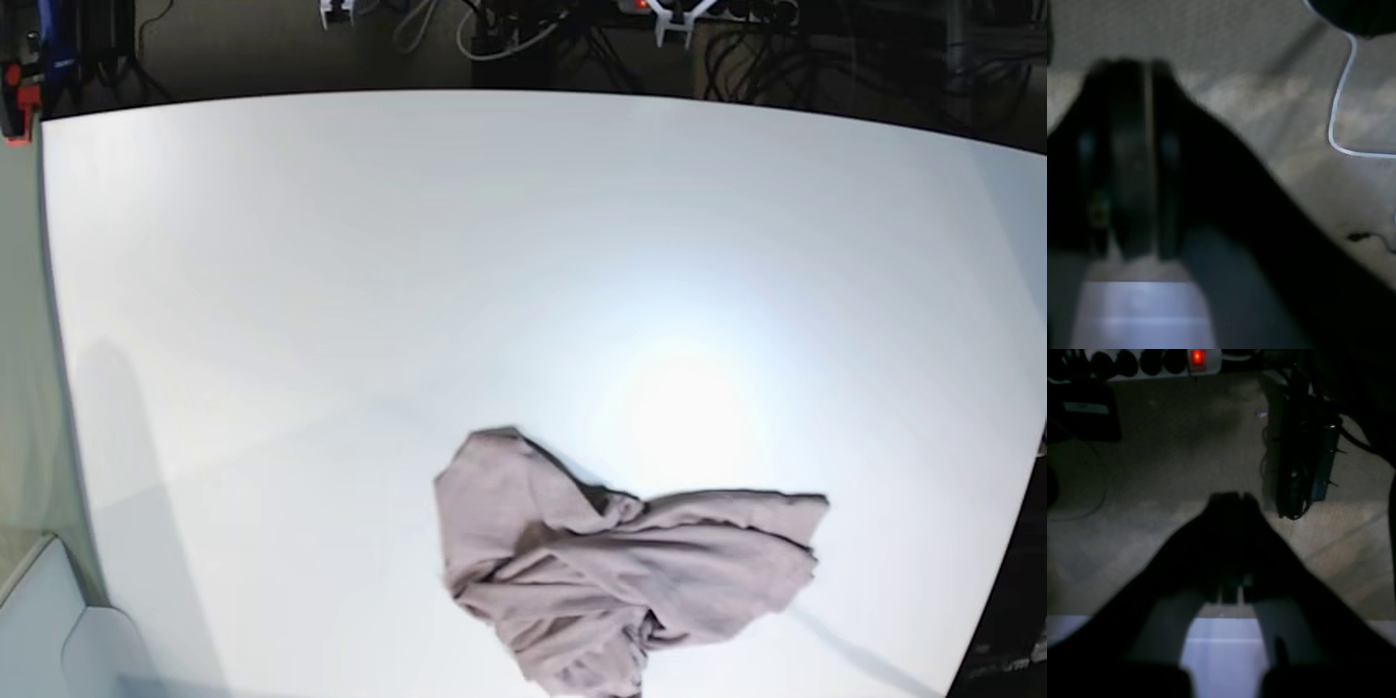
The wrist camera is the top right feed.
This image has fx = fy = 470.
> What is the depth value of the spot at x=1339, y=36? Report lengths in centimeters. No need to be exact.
The spot at x=1339, y=36 sits about 52 cm away.
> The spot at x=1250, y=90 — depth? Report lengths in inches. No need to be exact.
Depth: 22 in.
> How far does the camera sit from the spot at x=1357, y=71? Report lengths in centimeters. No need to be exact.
56 cm, roughly.
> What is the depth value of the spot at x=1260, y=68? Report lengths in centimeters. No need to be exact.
Somewhere near 54 cm.
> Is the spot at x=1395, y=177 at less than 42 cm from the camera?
No
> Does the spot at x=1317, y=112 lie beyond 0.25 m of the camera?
Yes
